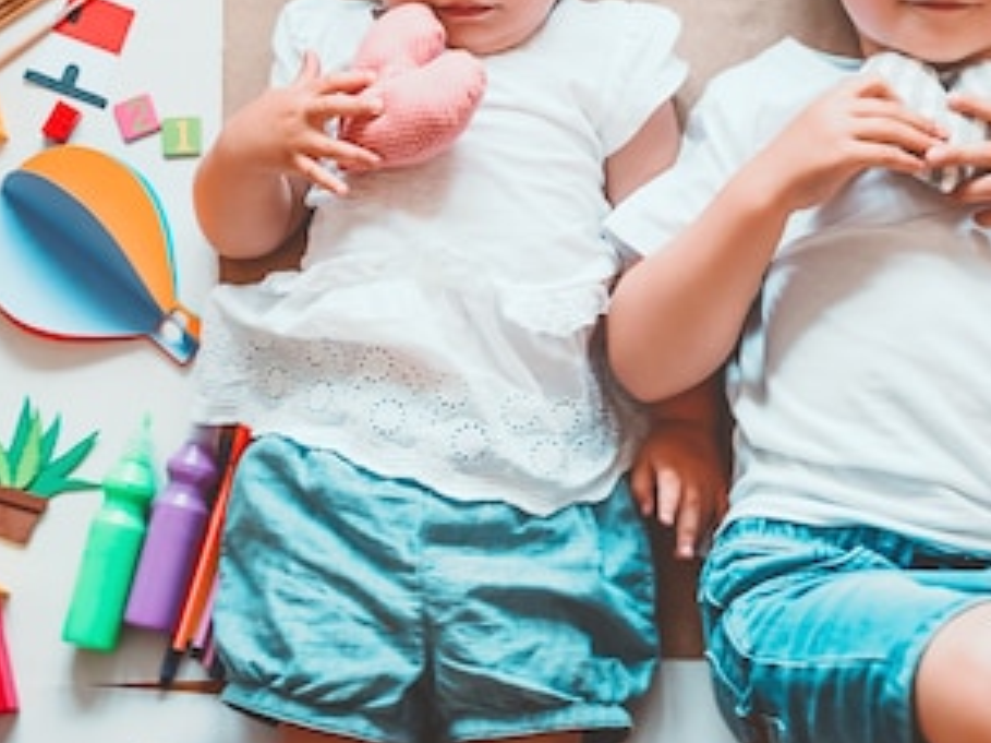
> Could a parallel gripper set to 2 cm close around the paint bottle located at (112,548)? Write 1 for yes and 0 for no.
0
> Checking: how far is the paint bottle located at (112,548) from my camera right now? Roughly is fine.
Roughly 163 cm.
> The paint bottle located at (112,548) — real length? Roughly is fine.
Roughly 14 cm.
